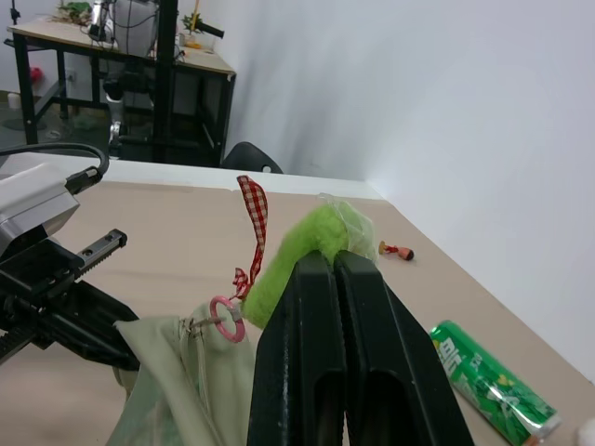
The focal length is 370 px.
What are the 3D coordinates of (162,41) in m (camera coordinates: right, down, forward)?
(-0.426, -0.584, 1.175)

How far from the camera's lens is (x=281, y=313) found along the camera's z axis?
2.86 inches

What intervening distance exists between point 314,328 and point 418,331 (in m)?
0.020

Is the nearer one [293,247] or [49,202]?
[293,247]

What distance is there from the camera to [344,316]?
0.072 metres

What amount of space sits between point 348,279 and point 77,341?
0.181 meters

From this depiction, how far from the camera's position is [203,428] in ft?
0.532

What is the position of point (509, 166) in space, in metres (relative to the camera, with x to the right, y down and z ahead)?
(0.359, -0.092, 0.608)

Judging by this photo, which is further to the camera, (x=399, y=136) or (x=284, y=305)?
(x=399, y=136)

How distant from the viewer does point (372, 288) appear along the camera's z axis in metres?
0.077

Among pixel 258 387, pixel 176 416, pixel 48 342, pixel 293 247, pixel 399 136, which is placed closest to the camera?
pixel 258 387

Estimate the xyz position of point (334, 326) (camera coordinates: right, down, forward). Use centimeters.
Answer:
(0.7, 1.9, 6.6)

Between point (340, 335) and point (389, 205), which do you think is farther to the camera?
point (389, 205)

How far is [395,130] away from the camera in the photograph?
86.7 cm

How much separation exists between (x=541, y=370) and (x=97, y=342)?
0.540 metres

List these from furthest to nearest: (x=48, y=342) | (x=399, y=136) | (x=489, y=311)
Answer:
1. (x=399, y=136)
2. (x=489, y=311)
3. (x=48, y=342)

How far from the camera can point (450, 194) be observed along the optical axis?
2.353 ft

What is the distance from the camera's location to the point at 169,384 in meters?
0.172

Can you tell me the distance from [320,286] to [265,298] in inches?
2.30

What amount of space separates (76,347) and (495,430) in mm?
403

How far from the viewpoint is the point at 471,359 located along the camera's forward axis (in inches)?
15.81

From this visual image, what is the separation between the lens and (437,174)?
74.9 cm
